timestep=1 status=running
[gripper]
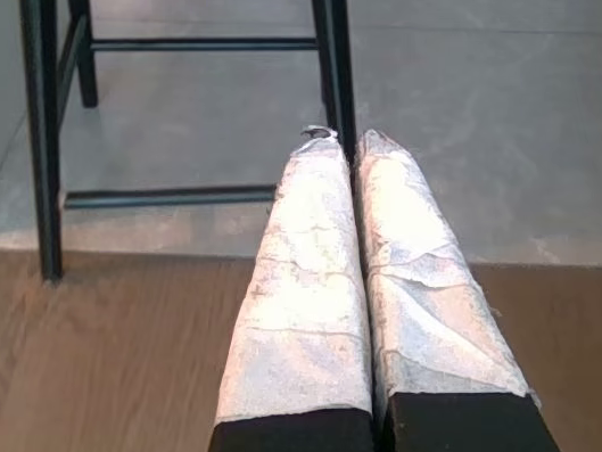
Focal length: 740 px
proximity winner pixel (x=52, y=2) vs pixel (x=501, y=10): pixel (x=52, y=2)
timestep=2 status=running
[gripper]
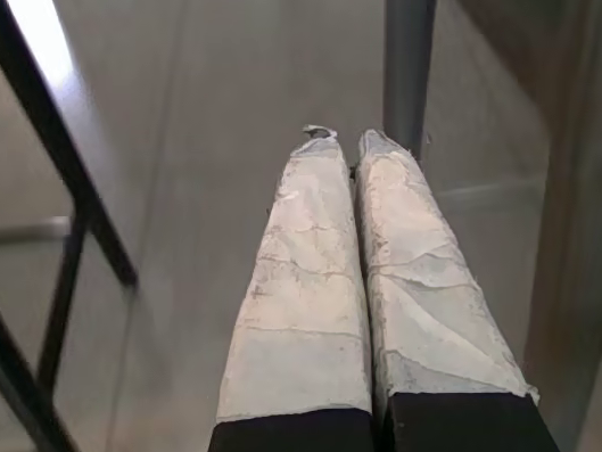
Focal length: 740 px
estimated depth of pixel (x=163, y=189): 123 centimeters
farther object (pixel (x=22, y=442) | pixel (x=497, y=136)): pixel (x=497, y=136)
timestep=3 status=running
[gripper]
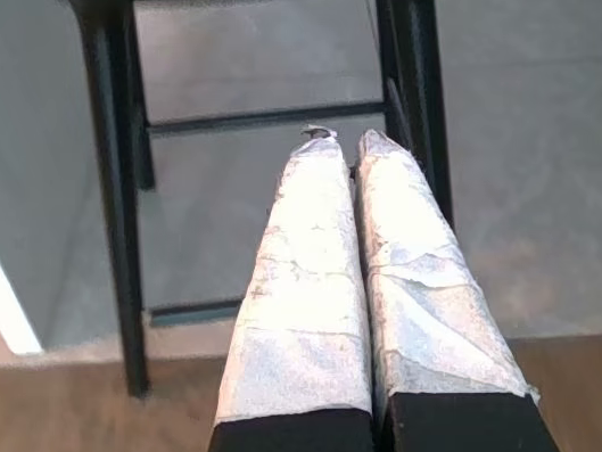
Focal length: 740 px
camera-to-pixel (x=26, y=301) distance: 91 centimeters
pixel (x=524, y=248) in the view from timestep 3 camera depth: 106 centimeters
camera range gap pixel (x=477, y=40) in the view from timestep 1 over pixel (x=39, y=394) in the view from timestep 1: 57 centimeters
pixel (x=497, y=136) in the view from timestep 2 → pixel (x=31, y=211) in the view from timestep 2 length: 80 centimeters
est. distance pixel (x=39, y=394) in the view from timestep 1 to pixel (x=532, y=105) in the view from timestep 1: 91 centimeters
